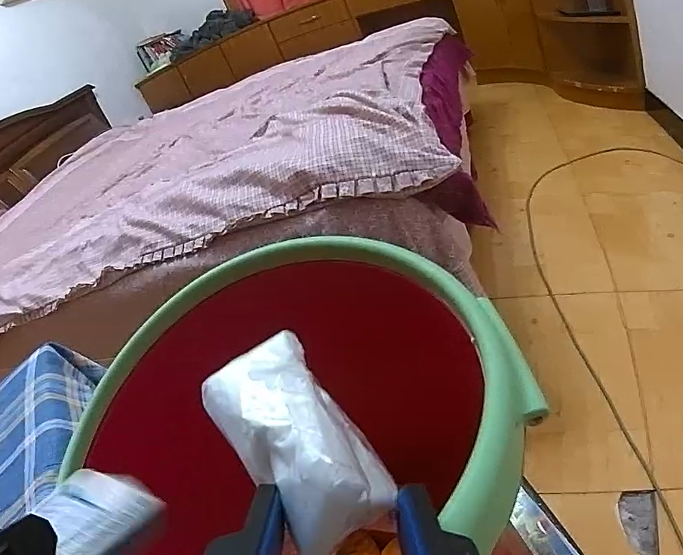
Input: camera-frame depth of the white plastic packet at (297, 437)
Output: ~11.9 centimeters
